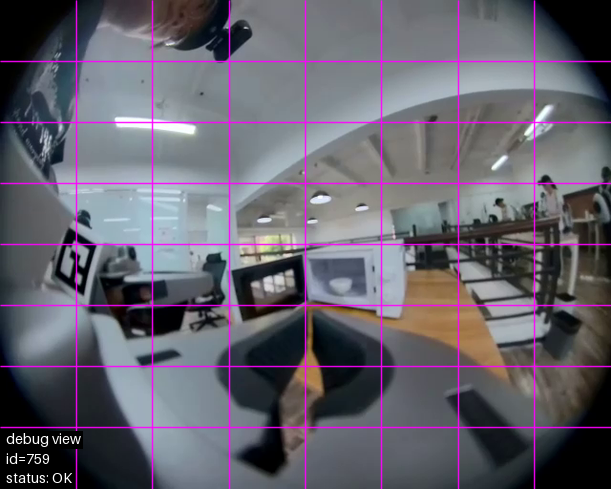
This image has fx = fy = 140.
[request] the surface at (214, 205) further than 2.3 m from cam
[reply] yes
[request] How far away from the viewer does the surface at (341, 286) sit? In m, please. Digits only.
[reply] 0.58
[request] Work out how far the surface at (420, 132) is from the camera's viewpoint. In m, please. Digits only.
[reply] 2.33
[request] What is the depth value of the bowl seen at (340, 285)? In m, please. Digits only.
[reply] 0.59
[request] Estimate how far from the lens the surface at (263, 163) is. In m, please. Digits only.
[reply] 2.33
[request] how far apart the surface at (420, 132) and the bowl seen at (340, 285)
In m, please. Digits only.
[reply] 4.04
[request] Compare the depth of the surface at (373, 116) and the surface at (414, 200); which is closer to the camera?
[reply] surface at (373, 116)
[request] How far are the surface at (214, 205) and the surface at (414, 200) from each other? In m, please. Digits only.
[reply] 6.08
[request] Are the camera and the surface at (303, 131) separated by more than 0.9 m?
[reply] yes
